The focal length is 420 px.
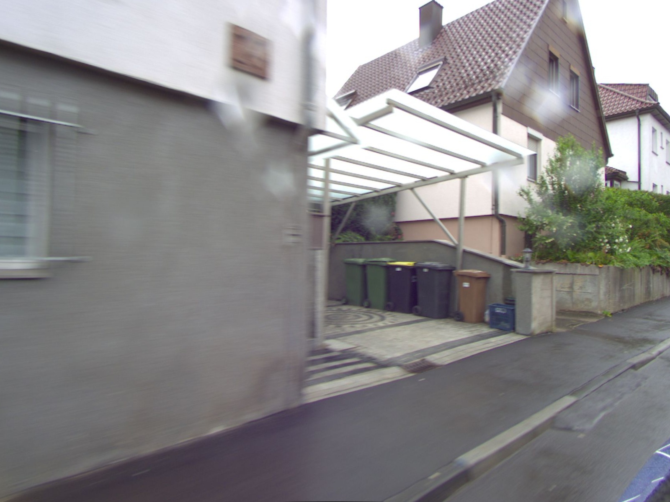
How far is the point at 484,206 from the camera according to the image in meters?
10.7

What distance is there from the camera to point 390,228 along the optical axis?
40.5 ft

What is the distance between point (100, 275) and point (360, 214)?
30.9 ft

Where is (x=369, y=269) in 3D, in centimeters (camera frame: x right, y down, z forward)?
(79, 40, 930)

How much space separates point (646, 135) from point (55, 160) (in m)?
25.5

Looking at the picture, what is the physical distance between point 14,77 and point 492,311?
6759mm

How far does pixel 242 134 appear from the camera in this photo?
323 cm

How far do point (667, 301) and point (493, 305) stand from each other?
7108 mm

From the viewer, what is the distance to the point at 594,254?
9422mm

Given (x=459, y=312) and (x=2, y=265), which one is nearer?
(x=2, y=265)

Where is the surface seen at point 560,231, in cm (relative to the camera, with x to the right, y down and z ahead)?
(556, -45, 1021)

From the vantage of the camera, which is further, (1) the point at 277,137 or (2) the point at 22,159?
(1) the point at 277,137

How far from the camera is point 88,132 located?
8.32 feet

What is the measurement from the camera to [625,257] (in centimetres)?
971

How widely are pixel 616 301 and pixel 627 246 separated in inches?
76.6

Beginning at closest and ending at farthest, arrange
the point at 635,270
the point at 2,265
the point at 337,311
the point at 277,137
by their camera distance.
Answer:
the point at 2,265 → the point at 277,137 → the point at 337,311 → the point at 635,270

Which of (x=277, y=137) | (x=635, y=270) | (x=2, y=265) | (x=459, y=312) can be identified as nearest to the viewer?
(x=2, y=265)

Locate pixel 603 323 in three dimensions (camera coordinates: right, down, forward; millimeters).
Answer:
(5153, 1341, 7989)

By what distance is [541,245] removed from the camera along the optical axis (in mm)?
10631

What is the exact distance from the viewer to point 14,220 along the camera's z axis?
2.52 m

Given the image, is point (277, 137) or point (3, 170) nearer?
point (3, 170)

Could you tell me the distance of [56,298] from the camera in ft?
7.92

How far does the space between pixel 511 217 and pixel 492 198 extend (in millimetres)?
761
